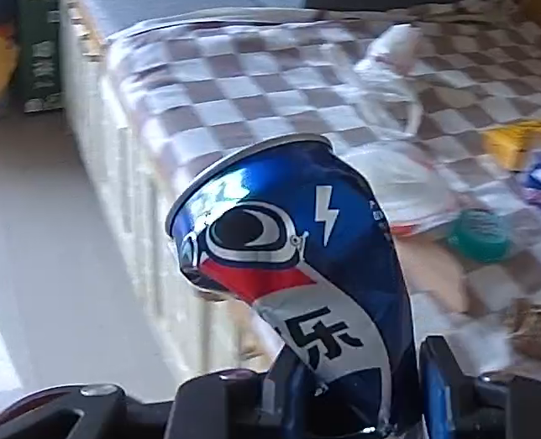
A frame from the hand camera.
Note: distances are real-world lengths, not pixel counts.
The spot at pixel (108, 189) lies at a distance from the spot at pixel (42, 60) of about 59.9 centimeters.
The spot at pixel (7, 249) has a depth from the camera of 119.1 centimeters.
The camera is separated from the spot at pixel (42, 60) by 147.9 centimeters.
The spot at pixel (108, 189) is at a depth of 108.8 centimeters.
